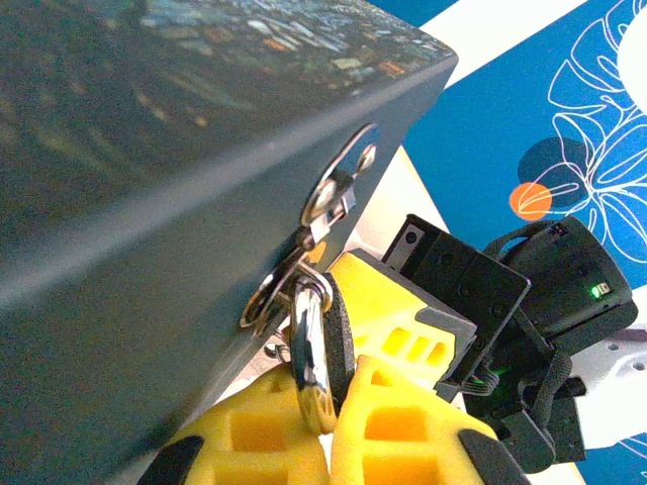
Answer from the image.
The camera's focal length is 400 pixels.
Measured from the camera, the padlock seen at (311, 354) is 6.9 centimeters away.
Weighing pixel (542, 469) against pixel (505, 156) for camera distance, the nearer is pixel (542, 469).
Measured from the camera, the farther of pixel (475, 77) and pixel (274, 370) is pixel (475, 77).
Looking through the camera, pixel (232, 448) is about 6.1 centimeters away.
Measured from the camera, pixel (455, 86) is 64.9 centimeters away.
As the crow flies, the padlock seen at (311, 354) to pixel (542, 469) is 24.9 centimeters.
